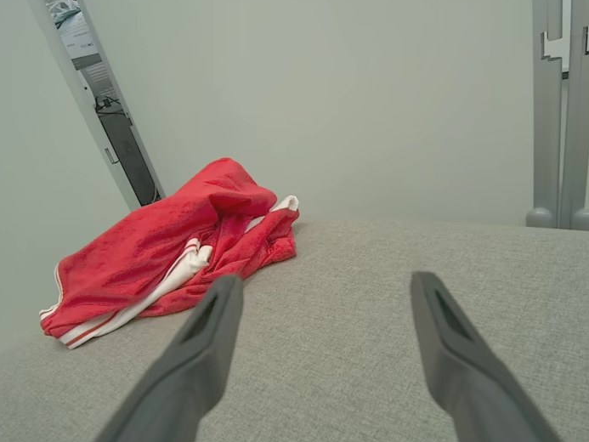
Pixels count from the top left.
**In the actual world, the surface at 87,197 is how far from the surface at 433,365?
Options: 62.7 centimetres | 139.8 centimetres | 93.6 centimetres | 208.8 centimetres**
93.6 centimetres

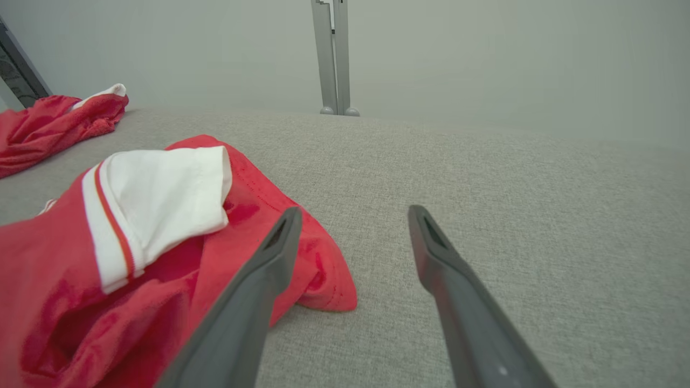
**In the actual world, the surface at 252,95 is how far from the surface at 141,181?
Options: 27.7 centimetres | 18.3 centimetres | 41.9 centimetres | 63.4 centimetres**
63.4 centimetres

